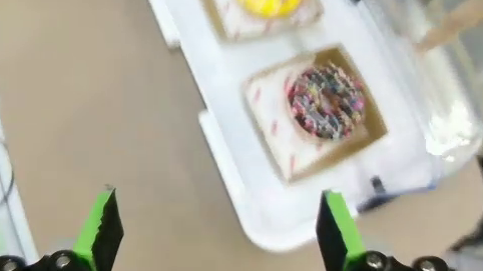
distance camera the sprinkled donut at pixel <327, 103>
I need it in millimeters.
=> 406mm.
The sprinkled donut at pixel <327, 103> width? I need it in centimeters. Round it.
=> 9cm.
